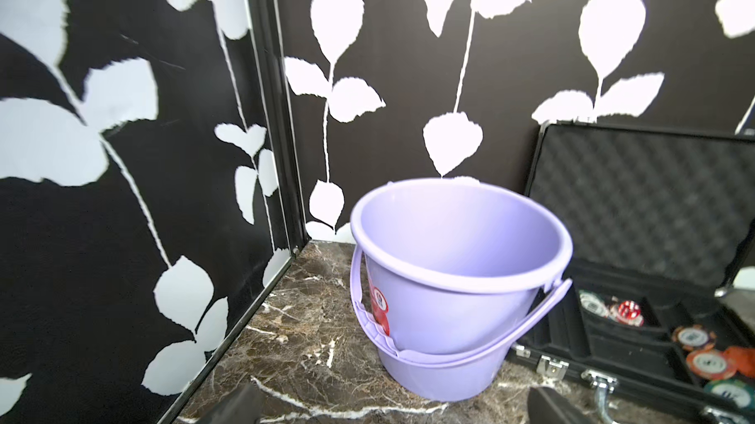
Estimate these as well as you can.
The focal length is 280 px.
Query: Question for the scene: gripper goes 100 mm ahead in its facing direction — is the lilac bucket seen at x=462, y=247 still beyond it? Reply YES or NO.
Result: YES.
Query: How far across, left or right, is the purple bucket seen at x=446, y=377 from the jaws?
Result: 53 mm right.
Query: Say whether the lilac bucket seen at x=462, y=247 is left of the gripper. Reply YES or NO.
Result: NO.
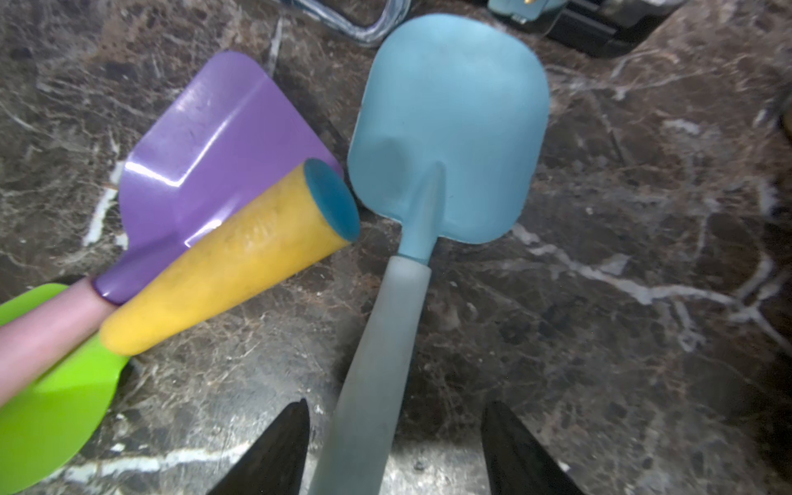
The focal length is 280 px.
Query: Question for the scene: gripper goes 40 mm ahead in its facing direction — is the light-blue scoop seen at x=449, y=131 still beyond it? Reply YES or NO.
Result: YES.
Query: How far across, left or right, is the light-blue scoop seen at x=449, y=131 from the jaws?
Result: 23 mm right.
